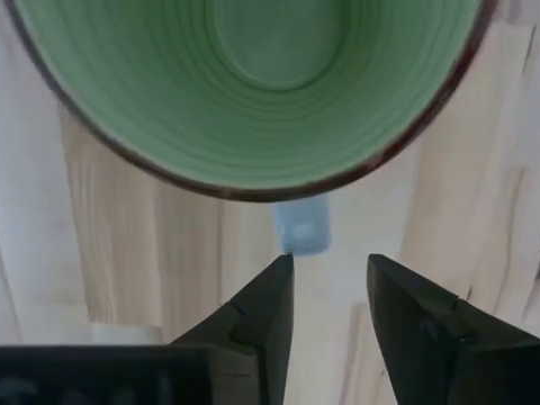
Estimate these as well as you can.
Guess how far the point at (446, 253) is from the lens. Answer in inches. 8
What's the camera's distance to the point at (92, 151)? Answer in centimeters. 18
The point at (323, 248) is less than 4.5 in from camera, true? No.
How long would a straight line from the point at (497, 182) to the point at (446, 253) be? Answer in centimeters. 4
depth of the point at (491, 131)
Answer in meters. 0.17
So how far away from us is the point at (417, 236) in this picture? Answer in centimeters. 19
